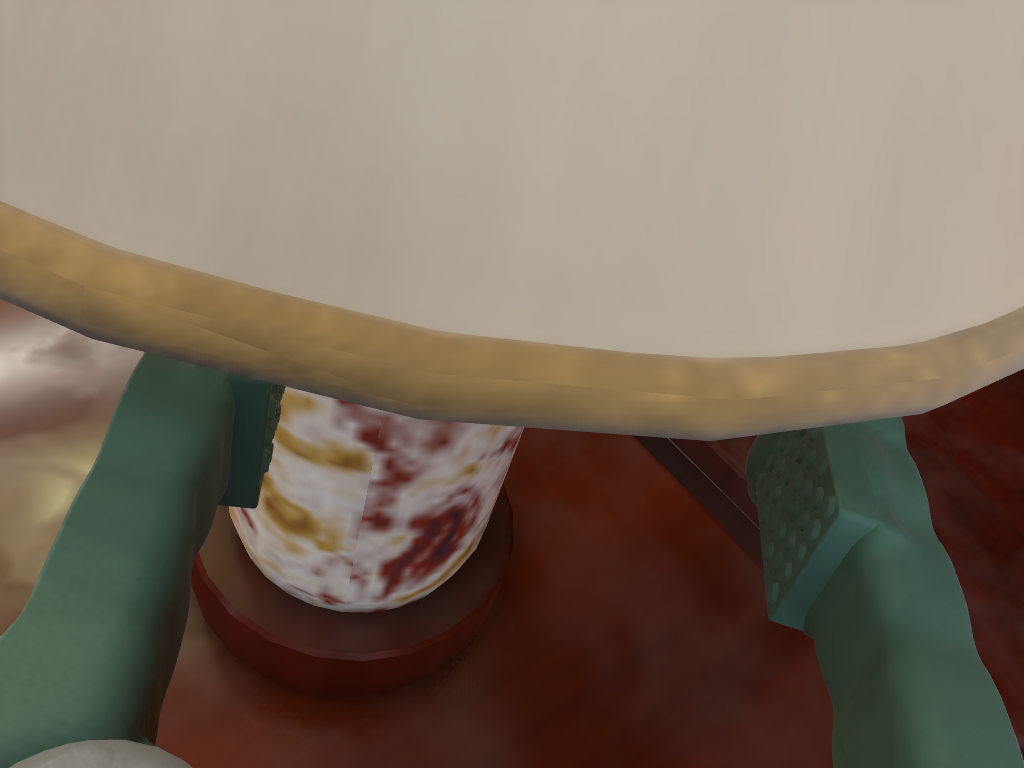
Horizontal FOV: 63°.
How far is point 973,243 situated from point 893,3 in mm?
28

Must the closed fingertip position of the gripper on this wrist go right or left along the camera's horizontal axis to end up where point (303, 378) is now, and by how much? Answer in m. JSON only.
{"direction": "left", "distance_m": 0.022}

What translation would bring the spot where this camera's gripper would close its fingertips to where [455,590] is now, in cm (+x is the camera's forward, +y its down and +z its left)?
(13.5, 7.2, 2.4)

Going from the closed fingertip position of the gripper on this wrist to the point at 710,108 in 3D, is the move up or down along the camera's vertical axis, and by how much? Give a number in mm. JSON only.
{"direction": "up", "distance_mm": 19}

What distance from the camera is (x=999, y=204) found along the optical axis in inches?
3.47

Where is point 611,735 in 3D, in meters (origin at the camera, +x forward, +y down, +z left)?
(0.279, 0.118, -0.033)

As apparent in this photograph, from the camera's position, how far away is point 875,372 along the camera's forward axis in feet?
0.27

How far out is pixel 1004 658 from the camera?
397 millimetres

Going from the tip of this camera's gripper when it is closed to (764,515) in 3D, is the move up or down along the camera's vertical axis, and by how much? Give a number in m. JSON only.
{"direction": "down", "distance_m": 0.025}

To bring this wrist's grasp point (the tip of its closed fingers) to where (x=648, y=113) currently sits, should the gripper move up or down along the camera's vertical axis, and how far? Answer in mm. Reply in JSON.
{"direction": "up", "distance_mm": 18}

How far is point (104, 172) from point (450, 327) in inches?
1.19

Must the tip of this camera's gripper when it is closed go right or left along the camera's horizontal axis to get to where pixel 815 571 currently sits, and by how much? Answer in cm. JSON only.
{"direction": "right", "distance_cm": 3.4}

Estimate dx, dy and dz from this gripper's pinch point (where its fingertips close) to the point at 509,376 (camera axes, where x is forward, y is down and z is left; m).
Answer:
(-0.067, 0.004, 0.006)

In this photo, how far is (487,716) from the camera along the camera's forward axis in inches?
10.76

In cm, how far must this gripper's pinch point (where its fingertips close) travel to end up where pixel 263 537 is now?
13.7

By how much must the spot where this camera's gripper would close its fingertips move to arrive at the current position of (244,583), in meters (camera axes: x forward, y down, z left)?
(0.119, 0.066, 0.087)

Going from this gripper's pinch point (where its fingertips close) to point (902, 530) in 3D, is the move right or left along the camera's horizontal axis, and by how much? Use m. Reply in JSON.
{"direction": "right", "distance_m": 0.043}

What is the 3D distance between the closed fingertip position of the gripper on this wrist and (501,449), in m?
0.09

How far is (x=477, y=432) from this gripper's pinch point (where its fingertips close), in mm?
72

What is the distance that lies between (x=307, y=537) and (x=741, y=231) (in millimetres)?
179
